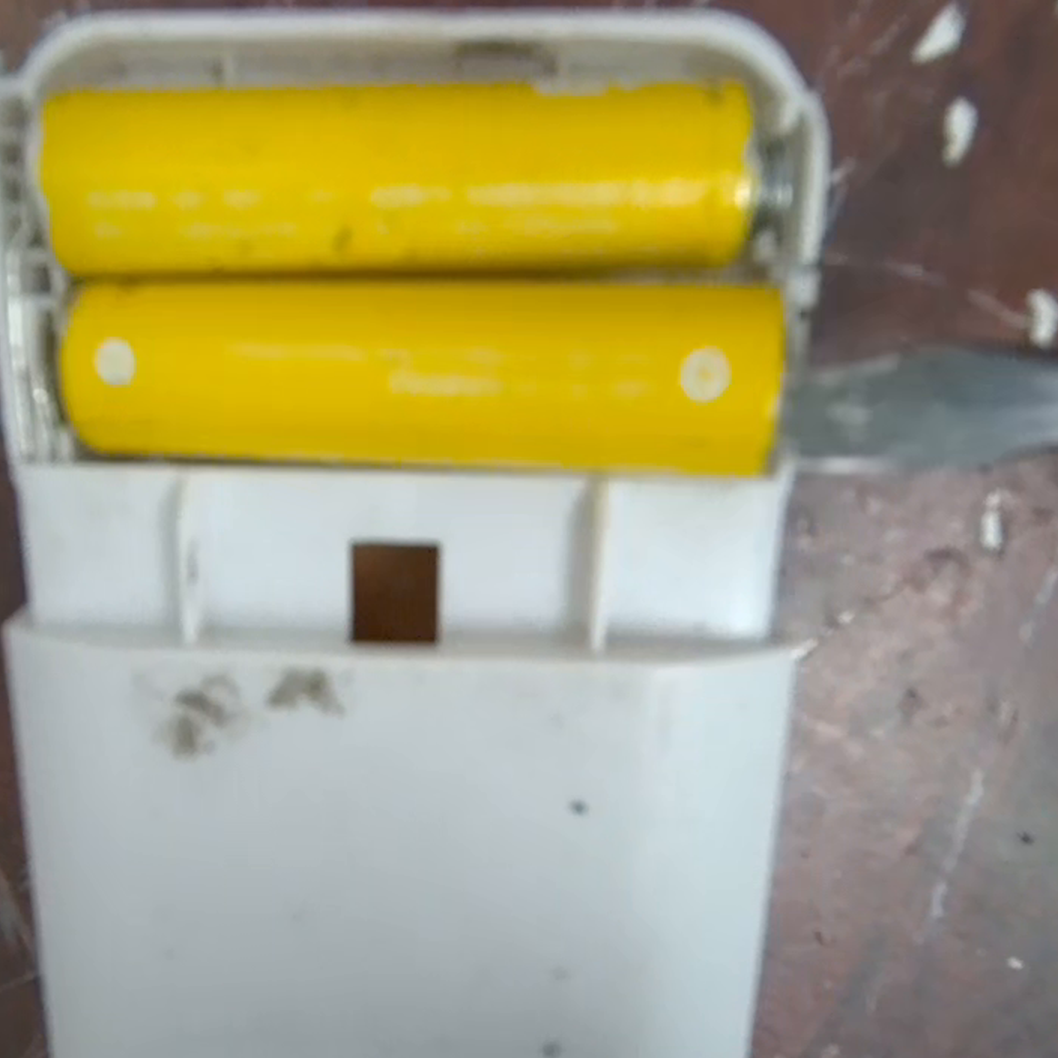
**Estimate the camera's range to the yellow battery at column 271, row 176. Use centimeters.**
about 6.0 centimeters

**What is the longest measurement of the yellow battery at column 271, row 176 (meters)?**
about 0.043 meters

